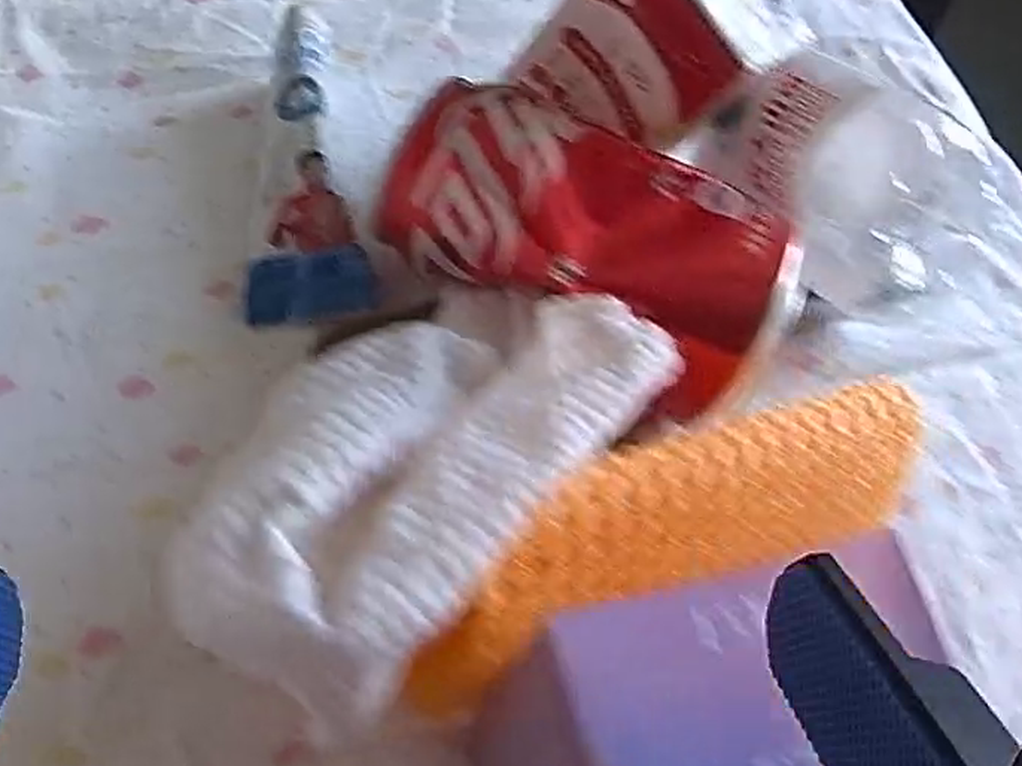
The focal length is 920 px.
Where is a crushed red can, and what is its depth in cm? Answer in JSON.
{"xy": [501, 188], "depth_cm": 22.7}
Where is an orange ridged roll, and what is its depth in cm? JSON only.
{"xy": [781, 483], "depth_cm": 19.1}
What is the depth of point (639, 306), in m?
0.218
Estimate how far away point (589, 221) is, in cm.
22.4
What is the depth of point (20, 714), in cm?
19.1
